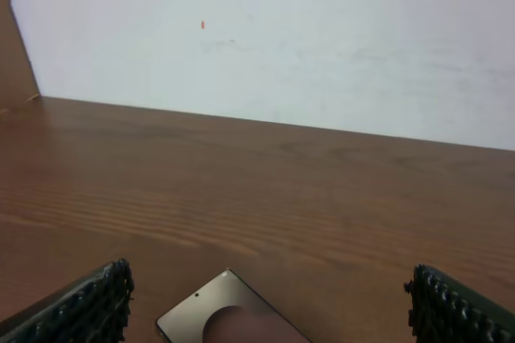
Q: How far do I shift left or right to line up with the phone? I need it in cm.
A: left: 4.2 centimetres
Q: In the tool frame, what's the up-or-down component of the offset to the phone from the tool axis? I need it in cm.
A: down: 14.1 centimetres
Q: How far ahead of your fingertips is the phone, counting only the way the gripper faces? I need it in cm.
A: 10.2 centimetres
